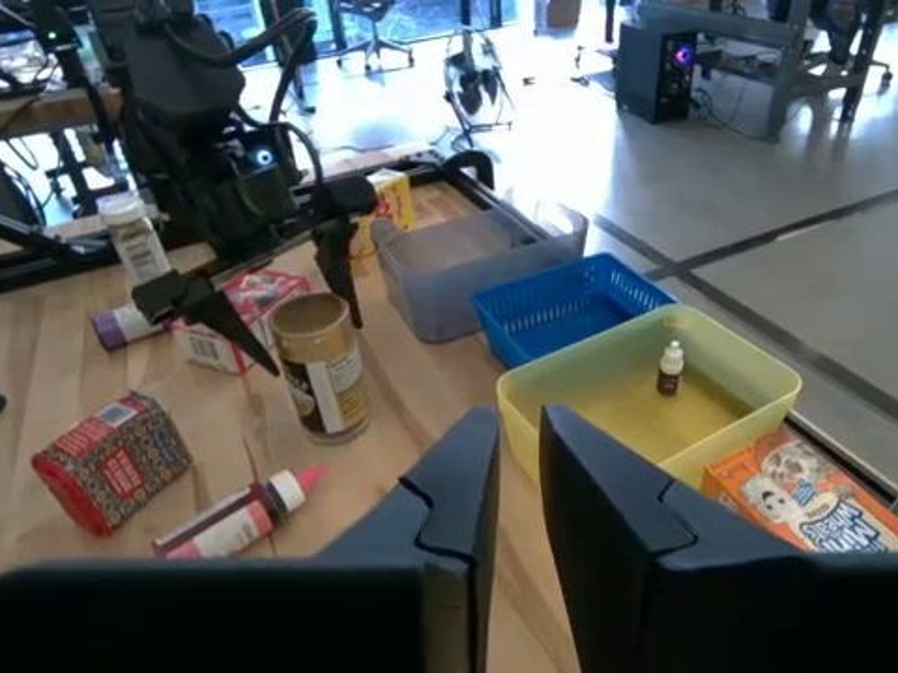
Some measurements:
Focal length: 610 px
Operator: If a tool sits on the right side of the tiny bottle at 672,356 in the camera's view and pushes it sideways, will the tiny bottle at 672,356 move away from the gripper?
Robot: no
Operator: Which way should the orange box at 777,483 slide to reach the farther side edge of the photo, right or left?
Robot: left
